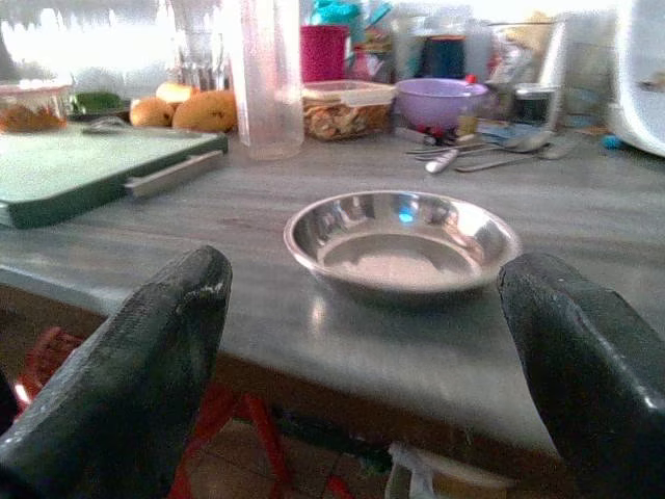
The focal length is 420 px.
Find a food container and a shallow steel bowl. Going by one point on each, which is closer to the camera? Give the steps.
Food container: pixel (343, 108), depth: about 55.2 cm
Shallow steel bowl: pixel (393, 244), depth: about 27.2 cm
Depths: 27.2 < 55.2
Closer to the camera: shallow steel bowl
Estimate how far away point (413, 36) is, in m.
0.702
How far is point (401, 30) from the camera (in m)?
0.710
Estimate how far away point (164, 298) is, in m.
0.069
